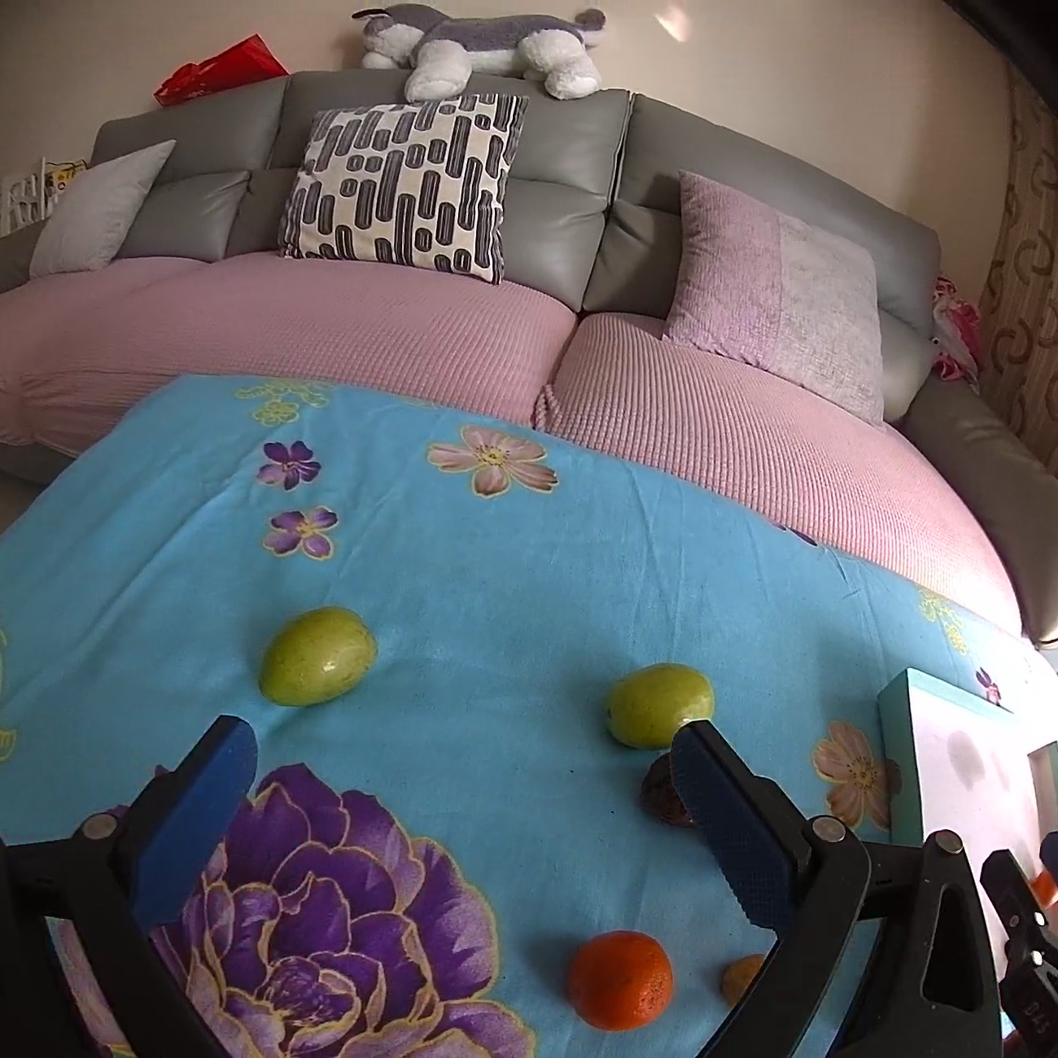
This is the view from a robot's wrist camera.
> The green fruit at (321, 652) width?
About 3.5 cm.
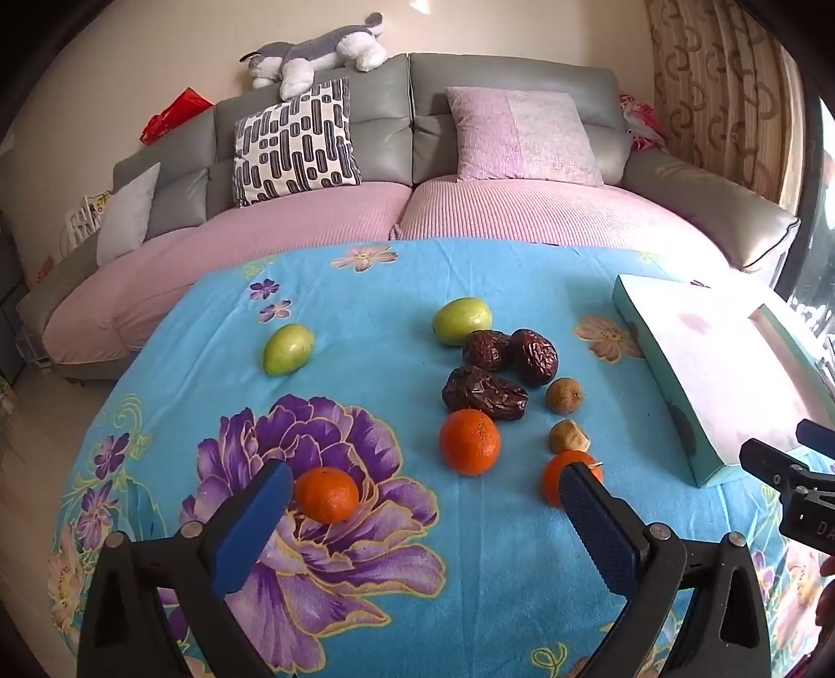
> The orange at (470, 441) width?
About 3.4 cm.
